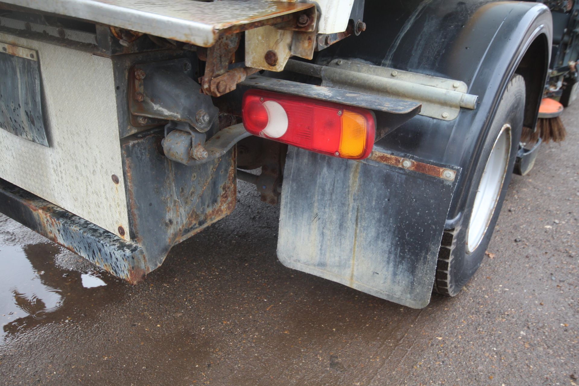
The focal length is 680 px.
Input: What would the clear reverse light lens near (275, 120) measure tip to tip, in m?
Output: Roughly 0.10 m
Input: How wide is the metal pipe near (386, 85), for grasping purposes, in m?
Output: Roughly 0.03 m
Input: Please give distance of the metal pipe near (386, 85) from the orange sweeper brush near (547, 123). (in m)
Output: Roughly 1.94 m
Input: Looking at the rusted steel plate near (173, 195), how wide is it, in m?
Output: Roughly 0.32 m
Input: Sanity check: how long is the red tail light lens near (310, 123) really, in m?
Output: Roughly 0.34 m
